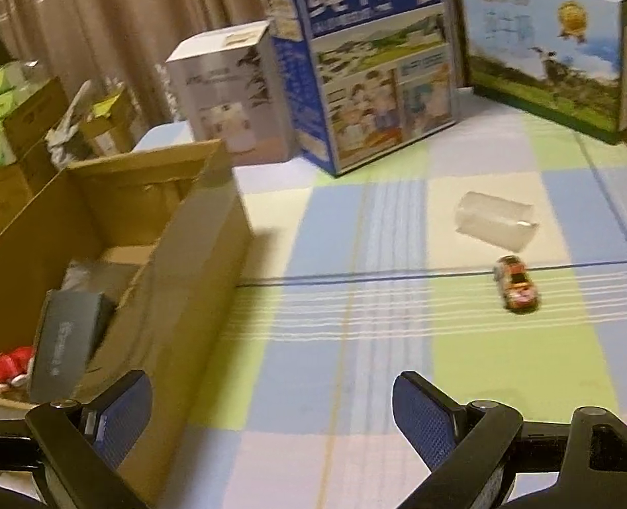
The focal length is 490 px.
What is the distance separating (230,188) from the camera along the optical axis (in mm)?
502

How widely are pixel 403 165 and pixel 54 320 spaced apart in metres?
0.47

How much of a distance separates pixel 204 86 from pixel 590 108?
531mm

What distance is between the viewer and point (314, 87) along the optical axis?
559 millimetres

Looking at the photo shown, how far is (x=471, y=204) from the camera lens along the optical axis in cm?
49.6

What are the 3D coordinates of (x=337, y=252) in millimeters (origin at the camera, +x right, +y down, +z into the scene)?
(26, -2, 521)

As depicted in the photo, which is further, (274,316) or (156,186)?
(156,186)

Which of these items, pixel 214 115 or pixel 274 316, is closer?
pixel 274 316

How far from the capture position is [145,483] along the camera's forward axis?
310mm

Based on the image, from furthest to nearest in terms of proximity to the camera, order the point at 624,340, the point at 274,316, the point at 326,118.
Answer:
the point at 326,118 > the point at 274,316 > the point at 624,340

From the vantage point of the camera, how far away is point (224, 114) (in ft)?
2.15

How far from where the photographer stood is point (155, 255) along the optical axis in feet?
1.14

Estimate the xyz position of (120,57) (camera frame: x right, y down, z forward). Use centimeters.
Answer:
(-72.5, -76.1, 168.2)

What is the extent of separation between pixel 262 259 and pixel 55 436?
18.18 inches

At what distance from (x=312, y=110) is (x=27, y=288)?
39.4 cm

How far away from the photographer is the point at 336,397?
1.243 ft

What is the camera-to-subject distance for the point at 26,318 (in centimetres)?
45.8
